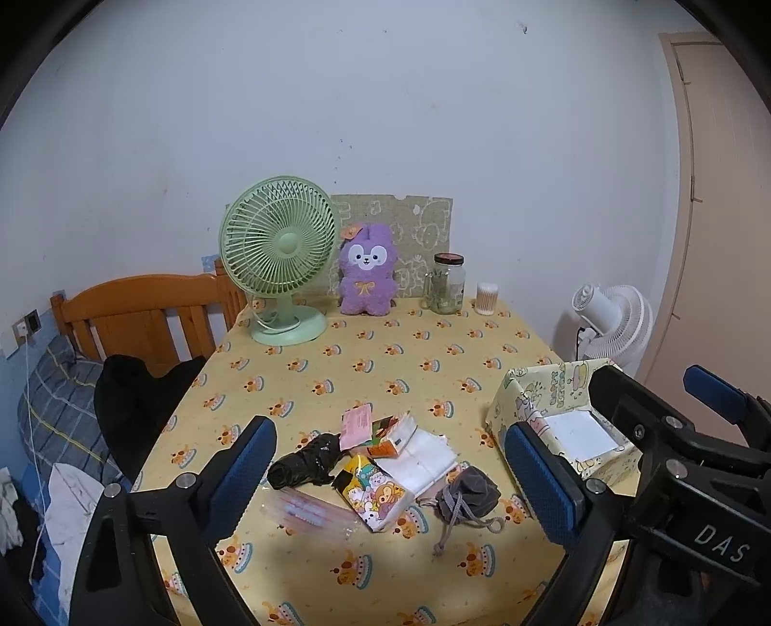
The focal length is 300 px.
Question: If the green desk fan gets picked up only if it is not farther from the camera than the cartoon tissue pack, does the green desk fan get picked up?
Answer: no

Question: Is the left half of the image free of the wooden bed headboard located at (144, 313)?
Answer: no

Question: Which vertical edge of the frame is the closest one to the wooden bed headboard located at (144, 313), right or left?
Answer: left

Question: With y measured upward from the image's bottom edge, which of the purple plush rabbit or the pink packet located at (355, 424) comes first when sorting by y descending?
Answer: the purple plush rabbit

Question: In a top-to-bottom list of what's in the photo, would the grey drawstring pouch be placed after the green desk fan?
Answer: yes

